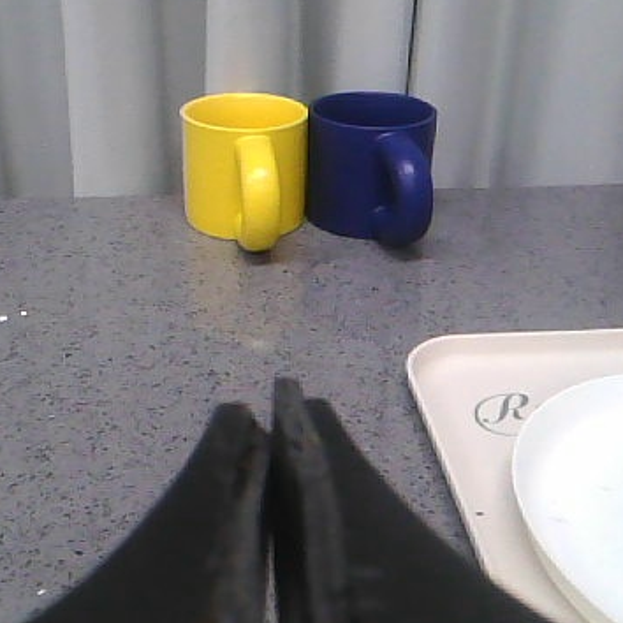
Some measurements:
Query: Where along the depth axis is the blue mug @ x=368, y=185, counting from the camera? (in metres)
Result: approx. 0.583 m
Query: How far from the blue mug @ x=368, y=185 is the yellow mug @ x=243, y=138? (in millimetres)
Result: approx. 91 mm
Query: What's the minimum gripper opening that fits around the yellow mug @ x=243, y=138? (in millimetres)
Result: approx. 85 mm
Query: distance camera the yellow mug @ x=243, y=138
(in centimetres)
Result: approx. 56.4 cm
